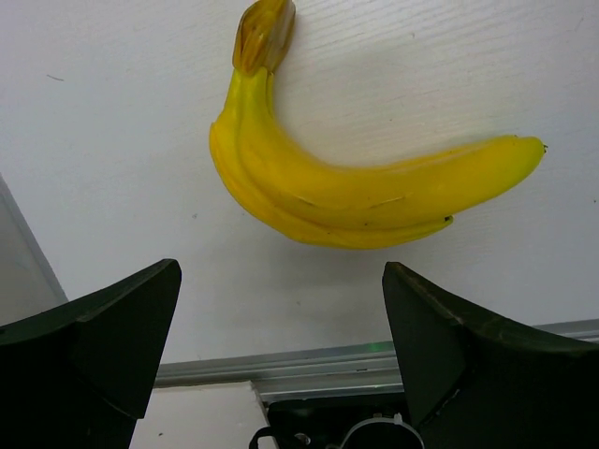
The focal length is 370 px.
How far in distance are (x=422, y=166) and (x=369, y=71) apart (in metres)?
0.075

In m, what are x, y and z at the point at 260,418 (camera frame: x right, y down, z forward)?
(-0.029, 0.177, 0.339)

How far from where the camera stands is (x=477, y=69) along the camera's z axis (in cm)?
21.0

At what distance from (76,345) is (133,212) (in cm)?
22.2

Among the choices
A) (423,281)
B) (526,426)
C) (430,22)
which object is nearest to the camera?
(526,426)

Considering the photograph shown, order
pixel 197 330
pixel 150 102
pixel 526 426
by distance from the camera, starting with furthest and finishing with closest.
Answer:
pixel 197 330, pixel 150 102, pixel 526 426

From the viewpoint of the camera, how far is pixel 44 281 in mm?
372

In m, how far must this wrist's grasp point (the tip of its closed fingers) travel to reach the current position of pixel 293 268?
0.132

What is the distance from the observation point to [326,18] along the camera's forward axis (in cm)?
21.4

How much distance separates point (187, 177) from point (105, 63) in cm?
9.3

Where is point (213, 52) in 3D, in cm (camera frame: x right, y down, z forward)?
(-5.0, -11.1, 23.2)

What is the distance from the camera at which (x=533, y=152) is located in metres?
0.177

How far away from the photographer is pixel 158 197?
278 mm

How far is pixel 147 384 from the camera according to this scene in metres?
0.120

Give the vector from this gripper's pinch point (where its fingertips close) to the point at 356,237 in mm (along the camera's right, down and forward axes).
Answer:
(39, -12, 45)

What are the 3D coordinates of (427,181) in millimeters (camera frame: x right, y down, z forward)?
(65, -23, 177)

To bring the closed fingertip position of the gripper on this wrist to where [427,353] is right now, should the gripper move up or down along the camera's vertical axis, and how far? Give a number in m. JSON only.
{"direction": "down", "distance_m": 0.017}

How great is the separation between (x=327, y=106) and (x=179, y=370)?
0.893ft

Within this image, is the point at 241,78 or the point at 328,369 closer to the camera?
the point at 241,78

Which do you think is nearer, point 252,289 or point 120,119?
point 120,119

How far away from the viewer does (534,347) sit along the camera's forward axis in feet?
0.199

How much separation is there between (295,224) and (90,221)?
0.192m

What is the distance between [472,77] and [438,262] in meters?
0.121

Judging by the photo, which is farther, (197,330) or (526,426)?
(197,330)

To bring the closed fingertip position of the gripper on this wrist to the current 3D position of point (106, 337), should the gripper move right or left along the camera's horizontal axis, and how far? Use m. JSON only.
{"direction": "left", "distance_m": 0.043}

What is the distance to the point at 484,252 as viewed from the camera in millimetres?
250

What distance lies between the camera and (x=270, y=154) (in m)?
0.188
